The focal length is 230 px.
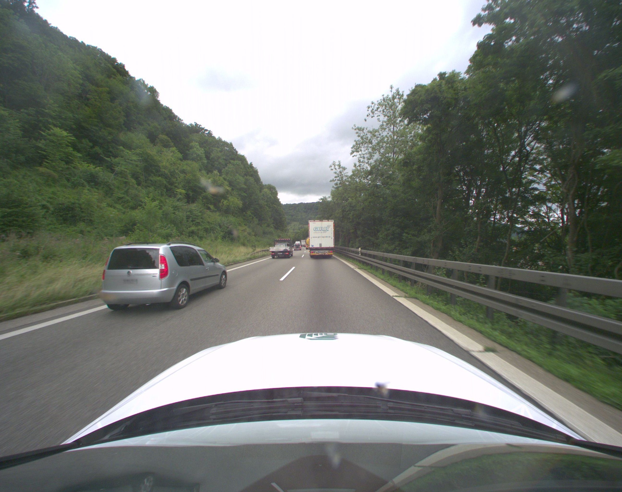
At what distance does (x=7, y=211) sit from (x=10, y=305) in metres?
19.4

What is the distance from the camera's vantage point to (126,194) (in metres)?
39.7

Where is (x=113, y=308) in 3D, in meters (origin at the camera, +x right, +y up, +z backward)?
(-3.45, -1.07, -3.97)

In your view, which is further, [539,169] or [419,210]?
[419,210]

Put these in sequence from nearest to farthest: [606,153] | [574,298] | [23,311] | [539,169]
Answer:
[574,298] → [23,311] → [606,153] → [539,169]

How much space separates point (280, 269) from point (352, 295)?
8011 millimetres

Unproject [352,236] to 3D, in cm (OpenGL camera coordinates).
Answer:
(874, 203, -5514)

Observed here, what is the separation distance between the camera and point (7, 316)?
16.5 ft

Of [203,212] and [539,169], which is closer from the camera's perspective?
[539,169]

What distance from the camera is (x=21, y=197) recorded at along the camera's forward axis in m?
18.3

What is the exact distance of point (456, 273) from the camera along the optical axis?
6065 mm

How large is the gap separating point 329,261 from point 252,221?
6278 cm

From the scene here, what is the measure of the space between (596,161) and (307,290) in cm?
833

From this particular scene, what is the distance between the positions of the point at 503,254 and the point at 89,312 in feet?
55.9

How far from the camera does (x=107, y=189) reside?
1478 inches

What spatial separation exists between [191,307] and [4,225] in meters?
22.8

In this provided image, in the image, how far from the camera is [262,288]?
8070 mm

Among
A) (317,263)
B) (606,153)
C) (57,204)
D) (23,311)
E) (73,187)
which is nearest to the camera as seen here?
(23,311)

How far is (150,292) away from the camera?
437 centimetres

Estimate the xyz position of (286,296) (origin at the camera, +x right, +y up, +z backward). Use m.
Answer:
(-0.86, -1.50, -6.89)

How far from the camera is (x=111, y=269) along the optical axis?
404 cm

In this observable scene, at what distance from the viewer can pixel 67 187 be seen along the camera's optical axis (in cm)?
3242
